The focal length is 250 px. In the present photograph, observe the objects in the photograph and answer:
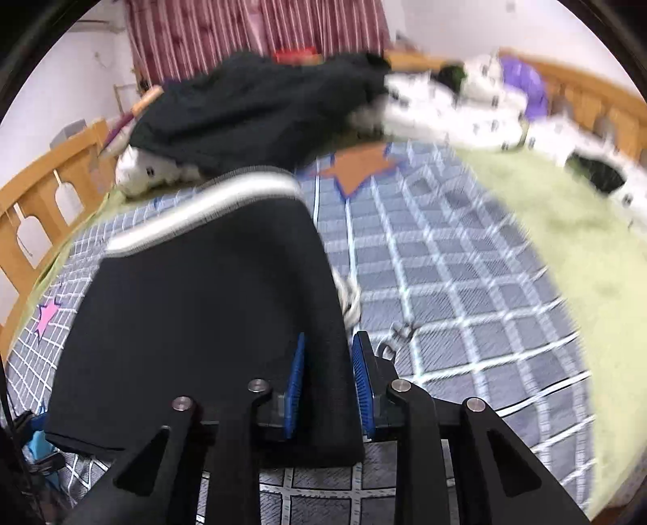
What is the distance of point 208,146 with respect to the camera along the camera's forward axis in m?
0.380

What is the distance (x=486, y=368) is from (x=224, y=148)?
1.561ft

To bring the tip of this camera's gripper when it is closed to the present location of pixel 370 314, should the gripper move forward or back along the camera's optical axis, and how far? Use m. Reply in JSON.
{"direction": "forward", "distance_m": 0.070}

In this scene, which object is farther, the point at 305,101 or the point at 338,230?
the point at 305,101

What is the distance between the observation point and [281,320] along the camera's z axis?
0.150 meters

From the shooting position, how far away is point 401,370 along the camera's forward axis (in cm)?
15.9

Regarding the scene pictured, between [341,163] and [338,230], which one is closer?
[338,230]

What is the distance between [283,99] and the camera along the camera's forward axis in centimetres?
34.9

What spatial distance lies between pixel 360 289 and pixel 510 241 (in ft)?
0.585

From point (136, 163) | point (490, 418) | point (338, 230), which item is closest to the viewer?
point (490, 418)

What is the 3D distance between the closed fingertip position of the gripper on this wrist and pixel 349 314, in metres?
0.076

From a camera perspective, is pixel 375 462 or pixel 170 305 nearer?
pixel 375 462

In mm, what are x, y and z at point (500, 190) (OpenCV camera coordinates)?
(279, -138, 316)

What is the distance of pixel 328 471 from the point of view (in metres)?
0.117

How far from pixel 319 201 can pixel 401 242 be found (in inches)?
5.76

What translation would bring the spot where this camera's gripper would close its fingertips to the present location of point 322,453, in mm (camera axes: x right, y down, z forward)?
(-4, 46, -35)

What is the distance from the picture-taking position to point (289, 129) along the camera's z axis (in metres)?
0.363

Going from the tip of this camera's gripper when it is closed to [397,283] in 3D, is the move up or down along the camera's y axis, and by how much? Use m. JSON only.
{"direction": "up", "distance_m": 0.029}

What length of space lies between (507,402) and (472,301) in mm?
93

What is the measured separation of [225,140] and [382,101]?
0.379 m

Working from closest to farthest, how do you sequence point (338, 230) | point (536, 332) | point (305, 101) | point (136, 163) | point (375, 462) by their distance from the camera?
point (375, 462), point (536, 332), point (338, 230), point (305, 101), point (136, 163)

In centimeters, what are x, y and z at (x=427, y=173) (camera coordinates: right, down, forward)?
(14.4, -14.9, 32.2)

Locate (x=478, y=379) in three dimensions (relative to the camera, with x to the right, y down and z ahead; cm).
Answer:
(10.4, 7.2, 13.9)

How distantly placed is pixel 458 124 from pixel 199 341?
0.690 m

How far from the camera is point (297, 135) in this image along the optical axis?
374 mm

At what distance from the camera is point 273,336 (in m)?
0.145

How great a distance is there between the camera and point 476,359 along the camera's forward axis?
150 millimetres
